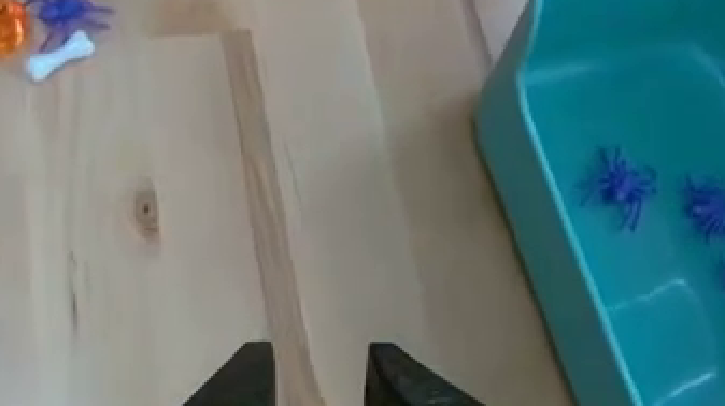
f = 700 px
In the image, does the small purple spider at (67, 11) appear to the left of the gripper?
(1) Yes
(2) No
(1) Yes
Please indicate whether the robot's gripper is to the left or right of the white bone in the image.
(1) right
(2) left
(1) right
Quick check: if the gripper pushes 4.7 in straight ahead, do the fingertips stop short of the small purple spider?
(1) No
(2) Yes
(2) Yes
